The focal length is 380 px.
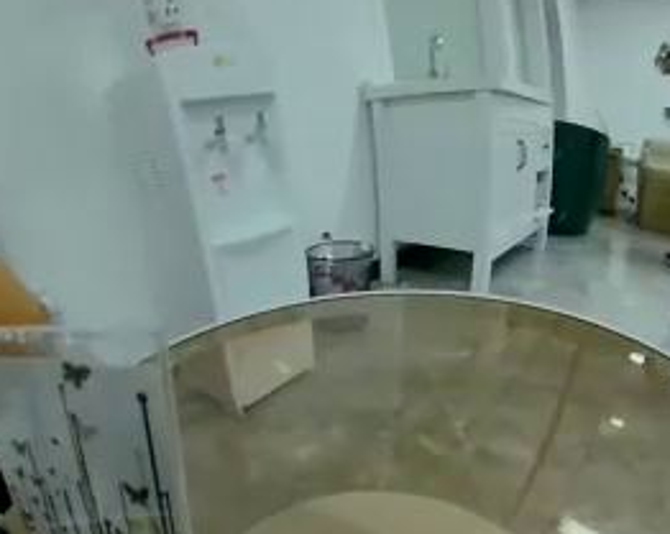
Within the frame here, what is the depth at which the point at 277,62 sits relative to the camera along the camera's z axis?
1216 mm

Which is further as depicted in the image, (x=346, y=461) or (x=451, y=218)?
(x=451, y=218)

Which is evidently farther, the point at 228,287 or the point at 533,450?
the point at 228,287

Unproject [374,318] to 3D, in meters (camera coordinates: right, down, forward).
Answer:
(0.046, 0.057, 0.462)

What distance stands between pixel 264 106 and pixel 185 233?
0.32 metres

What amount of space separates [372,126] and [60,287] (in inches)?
49.94

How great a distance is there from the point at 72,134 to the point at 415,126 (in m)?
1.13

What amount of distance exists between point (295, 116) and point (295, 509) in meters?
1.18

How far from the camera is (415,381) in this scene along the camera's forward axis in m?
0.46

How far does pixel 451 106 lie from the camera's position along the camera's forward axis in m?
1.39

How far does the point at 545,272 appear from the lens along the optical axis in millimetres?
1841

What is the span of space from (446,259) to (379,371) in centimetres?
162.4

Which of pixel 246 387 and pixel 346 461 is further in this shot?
pixel 346 461

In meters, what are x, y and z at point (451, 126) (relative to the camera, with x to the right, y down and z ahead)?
(0.404, -0.481, 1.417)

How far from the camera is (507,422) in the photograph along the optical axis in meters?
0.42

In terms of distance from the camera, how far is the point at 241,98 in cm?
78.0

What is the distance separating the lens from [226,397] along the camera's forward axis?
38.2 centimetres

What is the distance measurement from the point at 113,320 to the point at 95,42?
0.69 metres

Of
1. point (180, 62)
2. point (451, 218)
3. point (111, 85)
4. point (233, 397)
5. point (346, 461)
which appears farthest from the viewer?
point (451, 218)

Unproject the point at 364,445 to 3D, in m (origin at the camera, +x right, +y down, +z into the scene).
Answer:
(0.046, 0.214, 0.456)

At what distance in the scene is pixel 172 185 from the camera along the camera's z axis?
74.6 cm

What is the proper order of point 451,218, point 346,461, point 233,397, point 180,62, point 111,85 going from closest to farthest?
point 233,397, point 346,461, point 180,62, point 111,85, point 451,218

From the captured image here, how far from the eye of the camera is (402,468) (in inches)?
17.88
